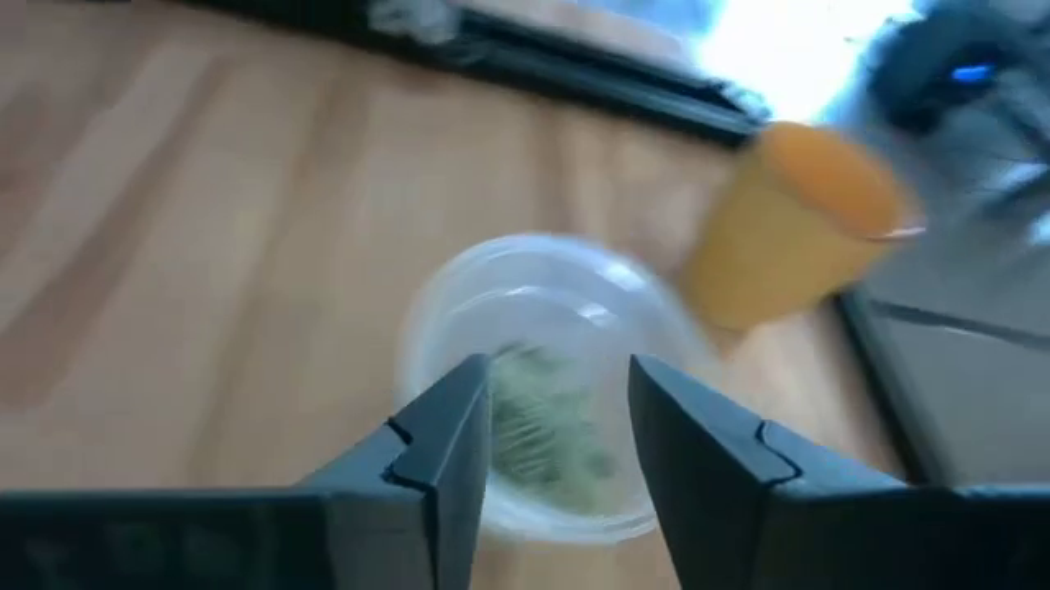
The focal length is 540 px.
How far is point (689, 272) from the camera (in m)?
0.324
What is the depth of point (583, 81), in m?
0.407
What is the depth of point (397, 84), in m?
0.367
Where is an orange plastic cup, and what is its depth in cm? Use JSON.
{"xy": [796, 225], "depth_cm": 24.7}
